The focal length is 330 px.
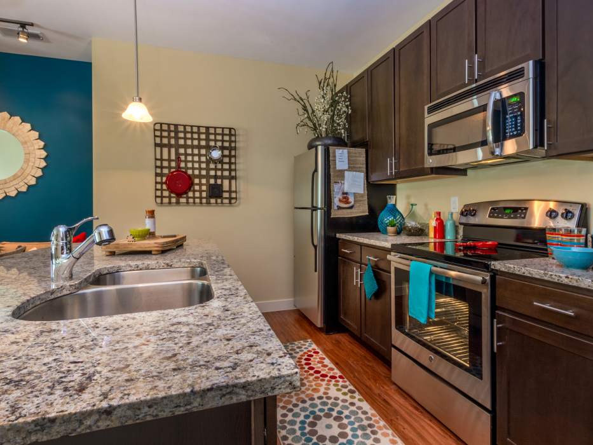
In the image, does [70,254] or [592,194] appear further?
[592,194]

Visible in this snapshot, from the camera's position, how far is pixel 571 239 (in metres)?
1.30

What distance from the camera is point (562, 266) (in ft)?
4.29

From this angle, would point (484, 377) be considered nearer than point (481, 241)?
Yes

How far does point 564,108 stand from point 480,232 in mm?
912

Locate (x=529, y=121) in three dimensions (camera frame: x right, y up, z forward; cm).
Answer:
(109, 47, 153)

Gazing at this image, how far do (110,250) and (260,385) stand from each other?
1585 millimetres

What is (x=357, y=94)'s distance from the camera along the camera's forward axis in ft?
10.3

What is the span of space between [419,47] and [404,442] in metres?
2.42

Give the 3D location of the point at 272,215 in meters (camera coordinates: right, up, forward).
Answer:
(-0.26, 0.07, 3.64)

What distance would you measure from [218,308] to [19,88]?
13.3 ft

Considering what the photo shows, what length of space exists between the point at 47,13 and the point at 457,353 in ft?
12.5

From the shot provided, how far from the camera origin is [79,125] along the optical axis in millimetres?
3634

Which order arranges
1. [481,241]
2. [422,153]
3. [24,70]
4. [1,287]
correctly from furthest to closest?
1. [24,70]
2. [422,153]
3. [481,241]
4. [1,287]

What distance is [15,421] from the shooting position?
407mm

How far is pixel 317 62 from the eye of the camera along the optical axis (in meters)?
3.61

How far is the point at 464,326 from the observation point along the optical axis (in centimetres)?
161

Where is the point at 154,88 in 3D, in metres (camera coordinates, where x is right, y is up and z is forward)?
(-1.39, 1.32, 3.26)

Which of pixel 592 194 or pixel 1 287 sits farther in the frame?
pixel 592 194

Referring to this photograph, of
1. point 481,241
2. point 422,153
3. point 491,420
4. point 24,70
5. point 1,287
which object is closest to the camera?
point 1,287

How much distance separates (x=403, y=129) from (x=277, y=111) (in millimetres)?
1618

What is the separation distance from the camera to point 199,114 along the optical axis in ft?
11.1

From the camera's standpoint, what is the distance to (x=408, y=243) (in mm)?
2102
